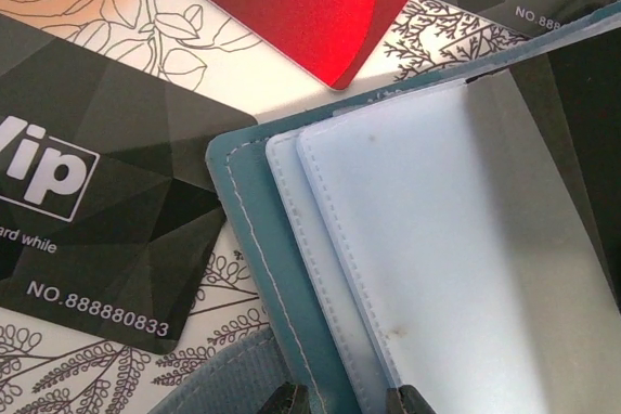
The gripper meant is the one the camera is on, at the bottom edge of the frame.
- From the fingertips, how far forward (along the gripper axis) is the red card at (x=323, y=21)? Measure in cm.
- 4.9 cm.
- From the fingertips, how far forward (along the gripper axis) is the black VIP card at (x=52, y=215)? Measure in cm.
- 1.3 cm.
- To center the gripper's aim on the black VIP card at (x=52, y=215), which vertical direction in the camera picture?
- Up.
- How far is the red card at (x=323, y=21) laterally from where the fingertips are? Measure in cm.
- 0.6 cm to the left.
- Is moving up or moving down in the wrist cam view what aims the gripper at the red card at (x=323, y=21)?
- Up.
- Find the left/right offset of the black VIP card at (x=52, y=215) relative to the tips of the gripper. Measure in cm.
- 5.9 cm to the left.
